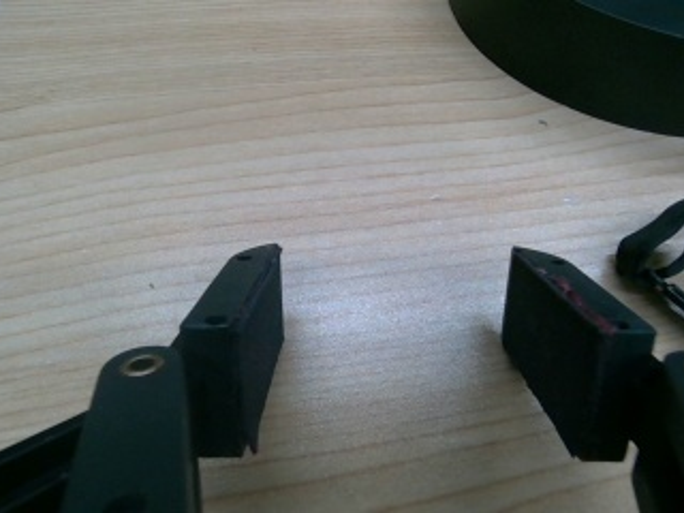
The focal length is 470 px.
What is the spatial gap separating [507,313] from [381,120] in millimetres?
74

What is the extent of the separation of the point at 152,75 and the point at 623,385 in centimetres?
15.9

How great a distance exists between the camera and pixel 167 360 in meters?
0.065

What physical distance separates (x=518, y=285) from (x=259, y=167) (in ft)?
0.265

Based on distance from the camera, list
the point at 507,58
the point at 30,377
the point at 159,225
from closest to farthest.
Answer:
the point at 30,377 < the point at 159,225 < the point at 507,58

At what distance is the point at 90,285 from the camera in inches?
4.58

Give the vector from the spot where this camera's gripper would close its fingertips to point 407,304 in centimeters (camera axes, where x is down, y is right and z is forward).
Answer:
(0.4, 0.4, 0.0)

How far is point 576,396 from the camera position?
2.77 inches

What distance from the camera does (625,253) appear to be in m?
0.114

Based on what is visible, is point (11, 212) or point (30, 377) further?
point (11, 212)

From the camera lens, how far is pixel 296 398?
102 mm

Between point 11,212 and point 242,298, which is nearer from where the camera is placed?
point 242,298

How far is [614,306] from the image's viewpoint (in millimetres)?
69

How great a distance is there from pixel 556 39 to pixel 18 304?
0.533ft

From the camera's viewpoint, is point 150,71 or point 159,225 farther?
point 150,71

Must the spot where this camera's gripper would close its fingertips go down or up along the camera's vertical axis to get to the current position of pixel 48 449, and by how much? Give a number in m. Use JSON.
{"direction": "down", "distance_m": 0.019}

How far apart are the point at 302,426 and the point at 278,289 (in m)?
0.031

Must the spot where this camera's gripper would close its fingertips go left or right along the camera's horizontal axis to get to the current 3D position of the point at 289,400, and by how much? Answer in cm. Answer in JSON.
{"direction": "left", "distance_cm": 2.3}

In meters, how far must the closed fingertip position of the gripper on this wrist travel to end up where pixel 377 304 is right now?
0.005

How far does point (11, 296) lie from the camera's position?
115 mm

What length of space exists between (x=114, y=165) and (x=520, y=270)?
0.115 meters

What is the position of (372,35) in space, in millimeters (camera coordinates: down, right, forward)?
(-79, 11, 166)

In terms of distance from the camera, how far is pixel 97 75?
156mm

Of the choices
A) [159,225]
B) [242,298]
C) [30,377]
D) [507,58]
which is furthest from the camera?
[507,58]

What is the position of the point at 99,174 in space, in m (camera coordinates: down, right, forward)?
(-0.024, -0.070, 0.135)

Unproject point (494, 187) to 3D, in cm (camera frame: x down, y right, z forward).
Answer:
(-2.0, 4.4, 13.1)

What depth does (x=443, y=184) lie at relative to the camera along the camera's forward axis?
0.132 meters
